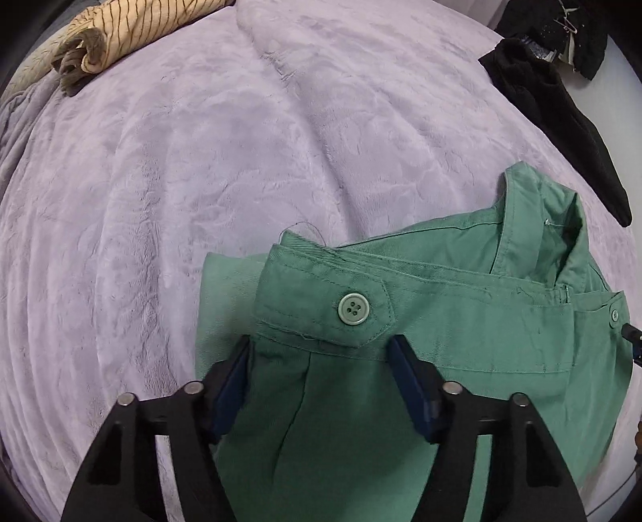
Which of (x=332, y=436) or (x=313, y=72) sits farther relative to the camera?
(x=313, y=72)

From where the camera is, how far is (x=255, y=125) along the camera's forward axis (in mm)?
152

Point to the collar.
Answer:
[538, 225]

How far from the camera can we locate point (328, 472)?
91 mm

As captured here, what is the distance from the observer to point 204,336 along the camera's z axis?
107 millimetres

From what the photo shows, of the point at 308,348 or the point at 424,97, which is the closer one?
the point at 308,348

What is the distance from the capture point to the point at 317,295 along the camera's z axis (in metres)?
0.108

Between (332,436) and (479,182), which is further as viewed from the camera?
(479,182)

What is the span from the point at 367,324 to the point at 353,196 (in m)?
0.080

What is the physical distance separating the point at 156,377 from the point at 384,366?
128mm

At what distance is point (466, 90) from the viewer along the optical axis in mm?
197

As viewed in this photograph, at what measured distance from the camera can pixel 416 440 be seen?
0.103m

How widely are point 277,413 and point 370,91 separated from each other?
0.777 ft

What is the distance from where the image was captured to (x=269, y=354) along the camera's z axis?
4.17 inches

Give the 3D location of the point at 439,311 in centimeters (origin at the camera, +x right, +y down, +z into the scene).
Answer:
(6.0, 2.0, 11.7)

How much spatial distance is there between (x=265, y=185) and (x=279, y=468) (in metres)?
0.158

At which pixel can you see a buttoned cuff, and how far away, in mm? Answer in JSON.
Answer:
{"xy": [321, 305], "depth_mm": 107}

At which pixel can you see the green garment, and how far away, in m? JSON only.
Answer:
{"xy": [361, 408], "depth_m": 0.103}

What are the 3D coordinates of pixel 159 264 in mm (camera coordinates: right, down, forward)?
(-98, -5, 125)

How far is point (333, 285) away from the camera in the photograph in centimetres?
11.0

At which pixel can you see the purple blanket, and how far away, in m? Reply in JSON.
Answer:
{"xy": [161, 241], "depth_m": 0.128}
